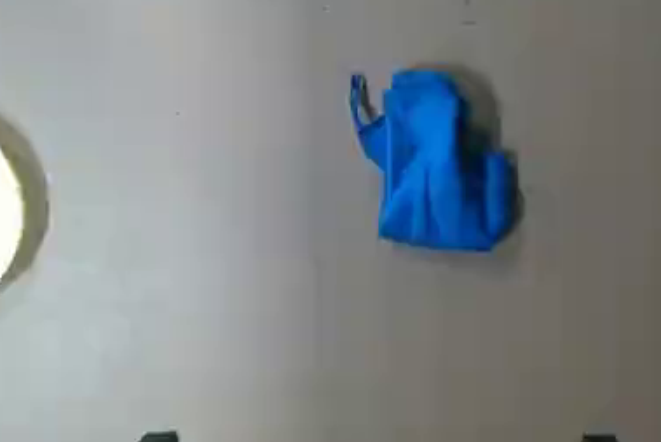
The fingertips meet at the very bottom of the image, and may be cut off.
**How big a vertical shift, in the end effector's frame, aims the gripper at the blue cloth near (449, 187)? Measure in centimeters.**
2.2 centimeters up

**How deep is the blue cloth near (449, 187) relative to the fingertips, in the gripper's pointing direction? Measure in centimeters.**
~39.4 centimeters

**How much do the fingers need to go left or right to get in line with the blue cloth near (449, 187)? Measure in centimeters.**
2.8 centimeters right

